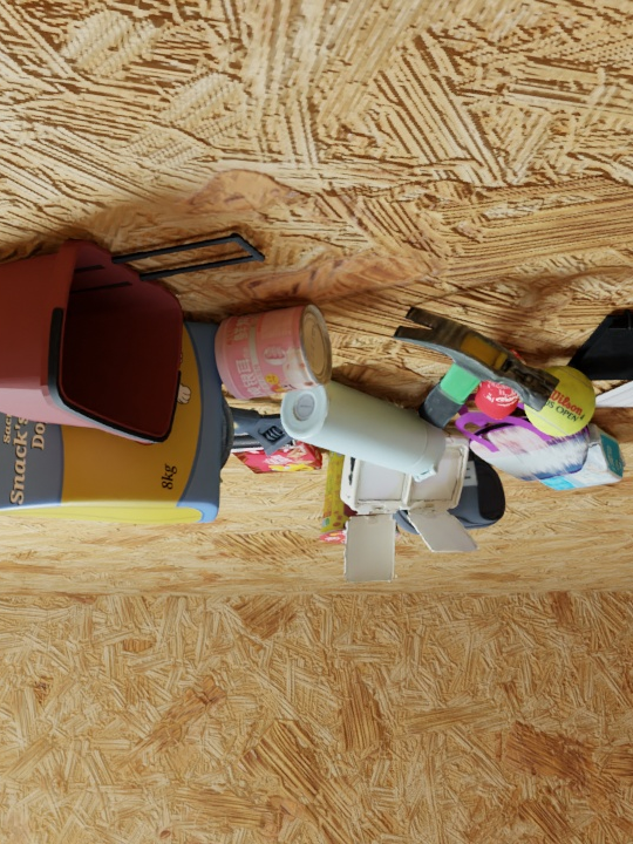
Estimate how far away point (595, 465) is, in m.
1.264
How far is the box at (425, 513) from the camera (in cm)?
121.0
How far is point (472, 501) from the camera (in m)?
1.305
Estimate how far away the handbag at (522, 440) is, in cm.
116.9
